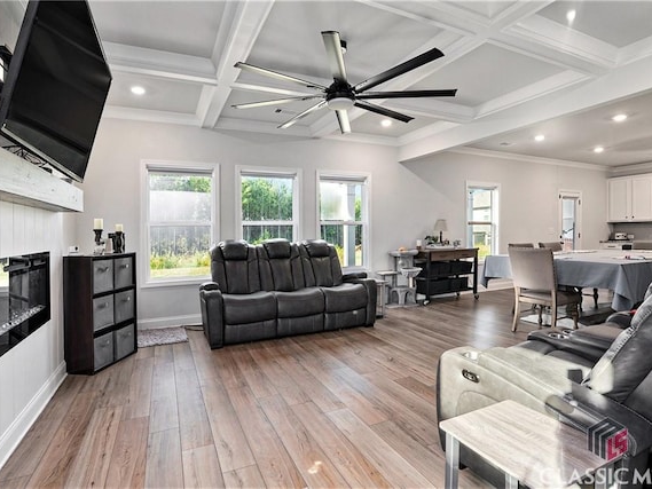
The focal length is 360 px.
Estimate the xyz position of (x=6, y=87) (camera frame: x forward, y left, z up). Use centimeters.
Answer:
(158, 142, 70)

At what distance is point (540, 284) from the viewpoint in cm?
427

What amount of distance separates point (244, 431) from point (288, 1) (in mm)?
2915

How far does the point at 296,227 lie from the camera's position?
5.63 m

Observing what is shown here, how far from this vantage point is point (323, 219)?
5.96 metres

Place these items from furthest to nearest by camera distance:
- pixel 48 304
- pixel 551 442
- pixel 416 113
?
pixel 416 113
pixel 48 304
pixel 551 442

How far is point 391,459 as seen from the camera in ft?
6.44

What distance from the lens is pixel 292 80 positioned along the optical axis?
263cm

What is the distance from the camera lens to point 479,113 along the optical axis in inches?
190

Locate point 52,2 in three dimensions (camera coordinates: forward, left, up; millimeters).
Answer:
(1600, 1233, 1088)

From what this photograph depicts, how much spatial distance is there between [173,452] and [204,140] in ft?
13.2

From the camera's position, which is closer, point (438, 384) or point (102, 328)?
point (438, 384)

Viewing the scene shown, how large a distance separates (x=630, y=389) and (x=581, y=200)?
28.6ft

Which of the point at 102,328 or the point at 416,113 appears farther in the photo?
the point at 416,113

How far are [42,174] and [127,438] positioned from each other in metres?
1.65

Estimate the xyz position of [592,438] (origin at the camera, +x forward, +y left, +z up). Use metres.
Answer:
(1.20, -0.86, -0.63)

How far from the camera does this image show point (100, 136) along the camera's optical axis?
4.43m

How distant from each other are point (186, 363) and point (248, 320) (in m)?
0.78

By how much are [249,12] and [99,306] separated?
8.88ft

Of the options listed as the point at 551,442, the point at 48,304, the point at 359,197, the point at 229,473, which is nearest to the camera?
the point at 551,442

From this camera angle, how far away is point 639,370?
1346 mm

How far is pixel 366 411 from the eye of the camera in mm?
2480

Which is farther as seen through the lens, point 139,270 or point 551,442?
point 139,270
